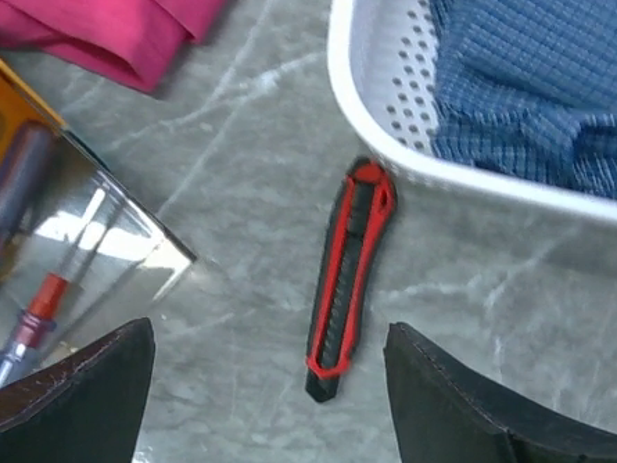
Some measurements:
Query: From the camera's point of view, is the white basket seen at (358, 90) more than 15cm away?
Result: Yes.
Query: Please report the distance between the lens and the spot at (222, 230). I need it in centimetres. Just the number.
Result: 37.2
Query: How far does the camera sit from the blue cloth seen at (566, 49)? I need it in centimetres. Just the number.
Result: 34.4
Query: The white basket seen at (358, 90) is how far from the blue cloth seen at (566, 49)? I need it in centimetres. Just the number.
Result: 14.0
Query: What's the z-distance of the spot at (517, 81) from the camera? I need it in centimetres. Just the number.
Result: 35.2
